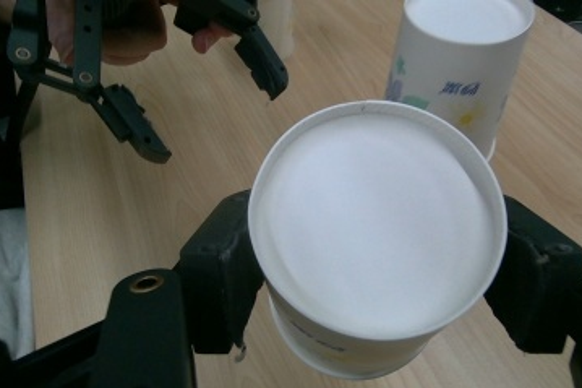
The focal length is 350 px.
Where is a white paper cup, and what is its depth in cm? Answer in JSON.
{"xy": [462, 36], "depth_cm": 14.1}
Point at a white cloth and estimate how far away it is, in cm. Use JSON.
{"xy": [13, 325], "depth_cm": 26.4}
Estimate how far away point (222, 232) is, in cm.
7.4
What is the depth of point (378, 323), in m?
0.070
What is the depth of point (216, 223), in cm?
7.9
